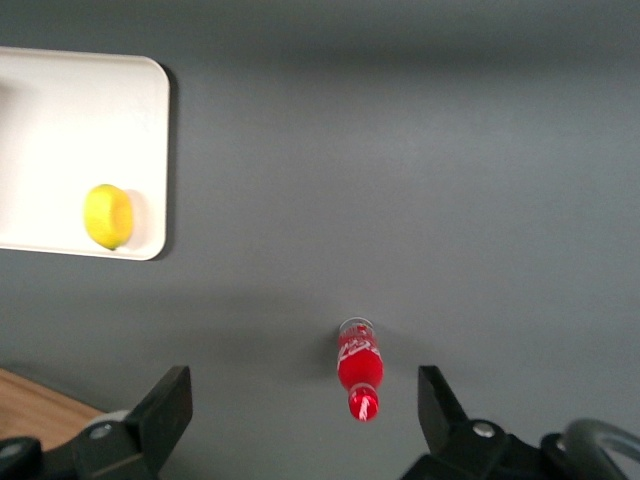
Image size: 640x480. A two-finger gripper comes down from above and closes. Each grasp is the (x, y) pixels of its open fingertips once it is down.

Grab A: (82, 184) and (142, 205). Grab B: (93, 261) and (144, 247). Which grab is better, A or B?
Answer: A

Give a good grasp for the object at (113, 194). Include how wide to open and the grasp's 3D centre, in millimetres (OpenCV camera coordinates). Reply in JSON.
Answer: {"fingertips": [[80, 206], [138, 211]], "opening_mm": 78, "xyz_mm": [-282, -42, 502]}

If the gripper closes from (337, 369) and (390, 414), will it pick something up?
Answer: Yes

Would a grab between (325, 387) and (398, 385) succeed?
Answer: Yes

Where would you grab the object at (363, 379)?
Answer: [[336, 387], [385, 380]]

